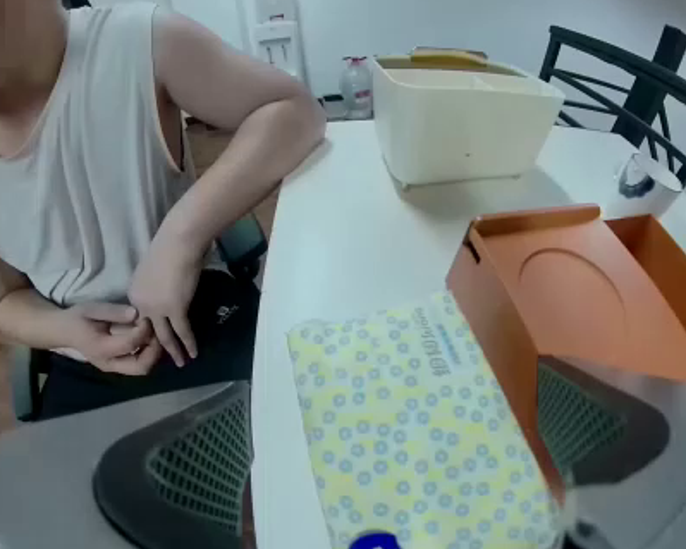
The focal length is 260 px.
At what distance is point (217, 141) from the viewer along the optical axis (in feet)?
5.724

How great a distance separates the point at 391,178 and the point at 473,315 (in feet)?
0.669

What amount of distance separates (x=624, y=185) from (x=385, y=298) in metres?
0.318

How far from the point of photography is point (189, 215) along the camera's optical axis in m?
0.260

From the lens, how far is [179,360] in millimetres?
304

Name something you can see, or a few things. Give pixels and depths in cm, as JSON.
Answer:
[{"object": "tissue", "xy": [404, 412], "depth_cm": 15.4}]

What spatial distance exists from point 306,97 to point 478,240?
0.298 metres

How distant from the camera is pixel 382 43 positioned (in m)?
1.487

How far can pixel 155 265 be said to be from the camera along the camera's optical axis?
0.856 feet

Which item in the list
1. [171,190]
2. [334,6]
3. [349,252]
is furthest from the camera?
[334,6]

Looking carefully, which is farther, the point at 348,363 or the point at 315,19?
the point at 315,19

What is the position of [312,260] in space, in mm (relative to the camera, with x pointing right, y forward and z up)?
(-29, 241, 12)

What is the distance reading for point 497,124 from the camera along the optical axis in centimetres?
20.9

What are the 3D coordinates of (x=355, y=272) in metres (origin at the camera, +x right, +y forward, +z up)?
(0.010, 0.229, 0.001)

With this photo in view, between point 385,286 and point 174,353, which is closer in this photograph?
point 385,286

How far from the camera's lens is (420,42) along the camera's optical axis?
4.766ft

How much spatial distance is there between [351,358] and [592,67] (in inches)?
118.14

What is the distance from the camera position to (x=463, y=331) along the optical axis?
0.586 ft
